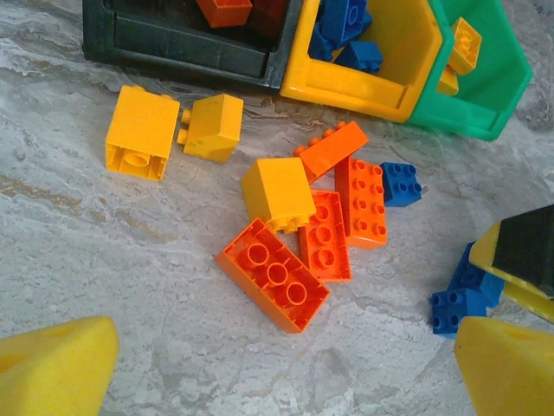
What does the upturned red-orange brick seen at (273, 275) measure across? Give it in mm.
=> ~36 millimeters
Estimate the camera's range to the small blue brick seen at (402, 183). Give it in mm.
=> ~266 millimeters
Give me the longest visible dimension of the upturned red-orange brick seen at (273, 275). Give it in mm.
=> ~64 millimeters
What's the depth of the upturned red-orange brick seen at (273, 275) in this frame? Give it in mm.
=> ~202 millimeters
